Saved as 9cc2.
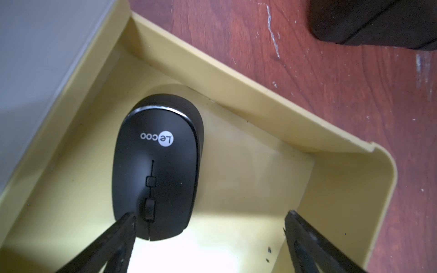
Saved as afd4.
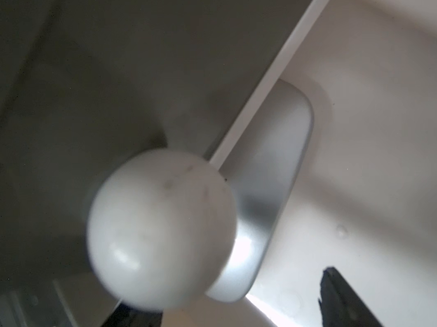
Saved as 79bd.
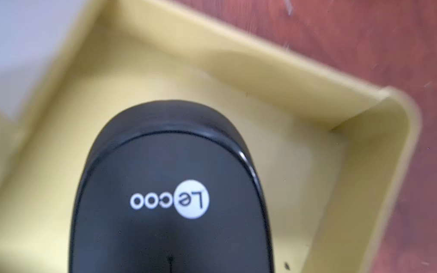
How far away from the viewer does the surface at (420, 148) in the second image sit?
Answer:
That's 6.7in.
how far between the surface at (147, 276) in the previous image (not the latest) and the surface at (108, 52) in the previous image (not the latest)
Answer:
Around 1.9in.
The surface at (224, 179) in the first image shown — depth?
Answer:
Roughly 5.2in from the viewpoint.
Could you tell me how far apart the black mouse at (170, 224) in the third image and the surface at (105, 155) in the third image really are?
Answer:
Around 0.9in.
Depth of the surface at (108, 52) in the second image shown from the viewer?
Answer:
It's about 2.1in away.
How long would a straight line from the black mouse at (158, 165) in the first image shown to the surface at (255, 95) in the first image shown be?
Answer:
About 2.8in.
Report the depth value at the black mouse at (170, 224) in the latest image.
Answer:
Close to 2.7in.
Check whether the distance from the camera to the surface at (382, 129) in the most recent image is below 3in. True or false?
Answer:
false
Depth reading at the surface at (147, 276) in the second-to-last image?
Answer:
Estimated at 2.7in.
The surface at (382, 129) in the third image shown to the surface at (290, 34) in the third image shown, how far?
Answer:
Around 3.4in, point to point.
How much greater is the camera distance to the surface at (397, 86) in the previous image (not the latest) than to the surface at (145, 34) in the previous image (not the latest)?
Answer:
The surface at (397, 86) in the previous image (not the latest) sits 4.5in further back.
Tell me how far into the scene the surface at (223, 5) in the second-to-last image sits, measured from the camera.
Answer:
2.6in from the camera.
